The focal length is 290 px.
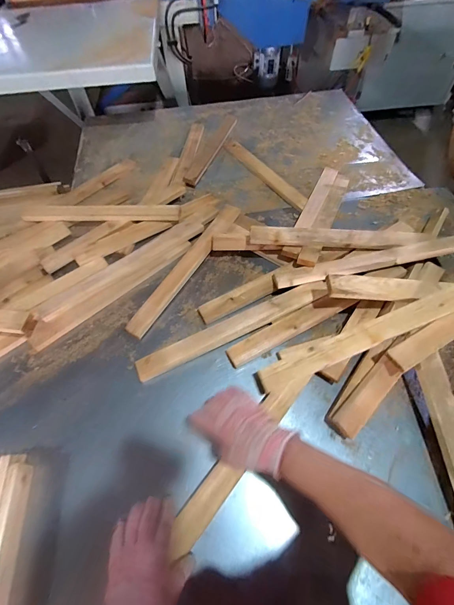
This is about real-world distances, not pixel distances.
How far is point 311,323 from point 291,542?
43.5cm

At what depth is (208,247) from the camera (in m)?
0.851

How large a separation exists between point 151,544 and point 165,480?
0.126 metres

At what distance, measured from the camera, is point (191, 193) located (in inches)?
41.27

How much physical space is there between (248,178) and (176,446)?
0.928 meters

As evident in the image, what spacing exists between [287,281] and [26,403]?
688 millimetres

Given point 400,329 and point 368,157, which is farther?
point 368,157

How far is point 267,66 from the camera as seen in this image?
7.173 ft

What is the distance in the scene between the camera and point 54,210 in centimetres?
99.3

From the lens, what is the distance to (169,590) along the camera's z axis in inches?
16.59

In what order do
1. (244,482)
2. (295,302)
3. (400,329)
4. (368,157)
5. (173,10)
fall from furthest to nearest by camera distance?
(173,10) → (368,157) → (295,302) → (400,329) → (244,482)

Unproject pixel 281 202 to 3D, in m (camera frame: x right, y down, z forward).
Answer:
(0.190, -0.348, 1.000)

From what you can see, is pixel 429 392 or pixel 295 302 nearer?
pixel 429 392

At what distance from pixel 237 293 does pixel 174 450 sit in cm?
39.6

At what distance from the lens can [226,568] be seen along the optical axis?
1.616 feet

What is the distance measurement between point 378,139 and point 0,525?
5.646ft

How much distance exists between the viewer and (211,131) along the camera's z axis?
1284mm

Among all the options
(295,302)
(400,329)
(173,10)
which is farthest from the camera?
(173,10)

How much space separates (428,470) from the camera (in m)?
0.577

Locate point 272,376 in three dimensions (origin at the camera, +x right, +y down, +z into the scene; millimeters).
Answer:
(98, 161, 624)

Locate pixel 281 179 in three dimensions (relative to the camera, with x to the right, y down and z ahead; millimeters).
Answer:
(199, -452, 1060)

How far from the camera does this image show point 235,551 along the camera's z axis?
0.506m

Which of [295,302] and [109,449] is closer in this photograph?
[109,449]
